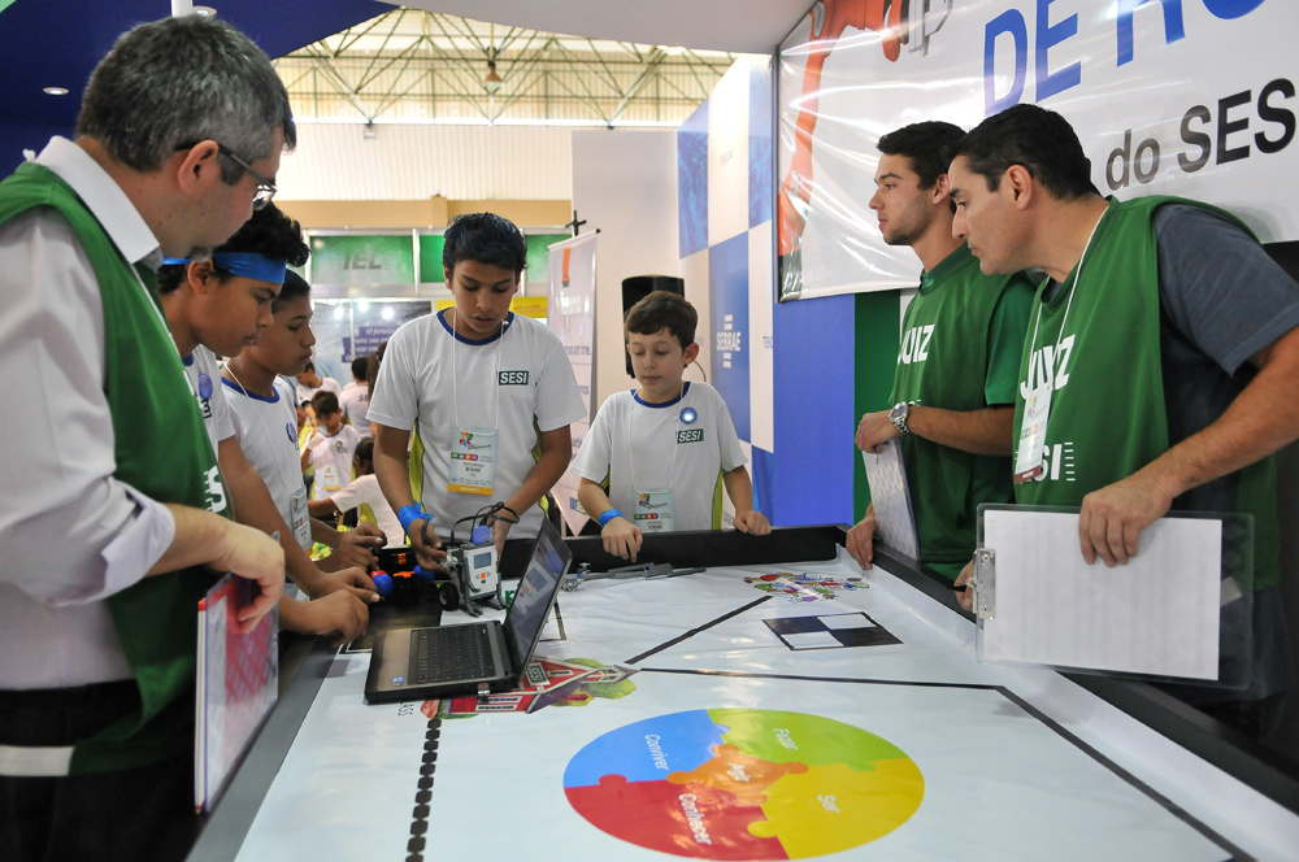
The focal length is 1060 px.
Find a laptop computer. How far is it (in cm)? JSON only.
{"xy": [472, 640], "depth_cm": 147.4}
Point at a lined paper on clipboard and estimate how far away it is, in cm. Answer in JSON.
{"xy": [891, 499], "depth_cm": 176.5}
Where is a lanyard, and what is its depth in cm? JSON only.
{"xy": [1071, 295], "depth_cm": 143.7}
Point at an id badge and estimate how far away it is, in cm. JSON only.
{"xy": [1033, 434], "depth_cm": 146.1}
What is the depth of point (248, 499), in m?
1.596
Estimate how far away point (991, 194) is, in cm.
151.6
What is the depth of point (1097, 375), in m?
1.366
